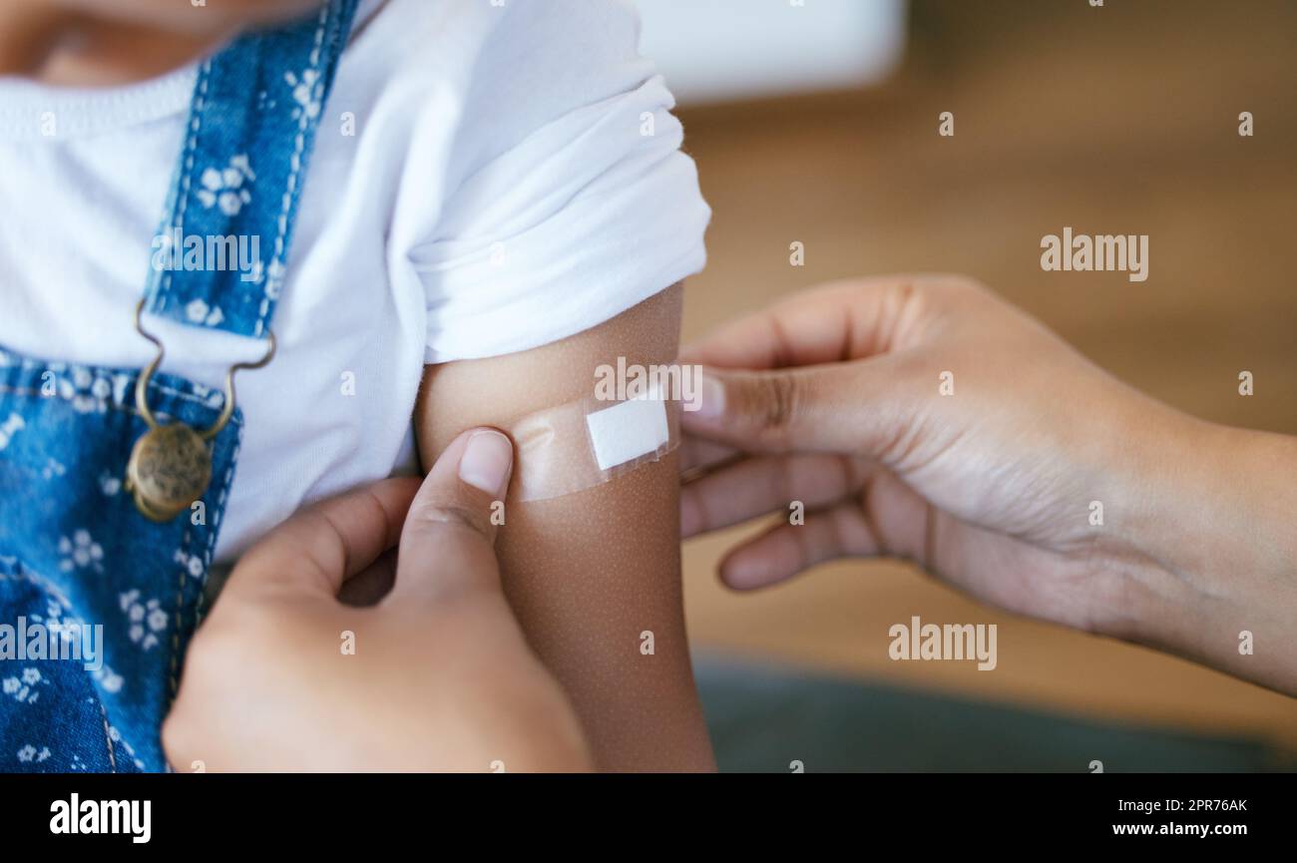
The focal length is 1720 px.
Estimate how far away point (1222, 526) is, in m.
0.55
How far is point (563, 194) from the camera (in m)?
0.44
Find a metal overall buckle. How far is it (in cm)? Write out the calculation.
Pixel: (176, 445)
Opposite edges: (152, 518), (266, 331)
Size in the image = √((266 - 152)² + (518 - 331)²) = 219 px
Real size ≈ 5.2 cm
Distance = focal length × real size / size in the image = 1720 × 5.2 / 219 = 40.8 cm
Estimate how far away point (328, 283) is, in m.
0.42
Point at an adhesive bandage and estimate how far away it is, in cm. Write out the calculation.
Pixel: (591, 444)
Opposite edges: (514, 469), (678, 415)
Size in the image = √((678 - 514)² + (469 - 415)²) = 173 px
Real size ≈ 4.6 cm
Distance = focal length × real size / size in the image = 1720 × 4.6 / 173 = 45.7 cm
